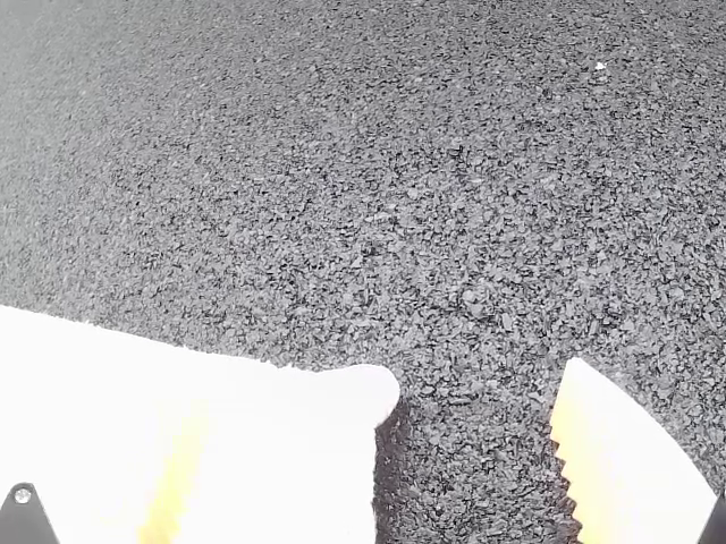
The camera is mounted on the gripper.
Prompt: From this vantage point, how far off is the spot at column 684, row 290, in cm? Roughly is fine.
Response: The spot at column 684, row 290 sits about 11 cm away.

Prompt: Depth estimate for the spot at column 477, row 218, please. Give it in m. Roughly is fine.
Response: 0.14 m or so.

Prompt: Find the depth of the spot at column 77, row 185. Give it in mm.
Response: 197 mm, roughly.

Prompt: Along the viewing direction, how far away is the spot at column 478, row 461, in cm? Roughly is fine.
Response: It's about 11 cm away.

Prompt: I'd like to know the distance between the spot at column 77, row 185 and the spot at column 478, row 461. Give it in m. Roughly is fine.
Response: 0.16 m

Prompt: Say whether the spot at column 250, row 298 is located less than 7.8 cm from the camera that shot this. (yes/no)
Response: no

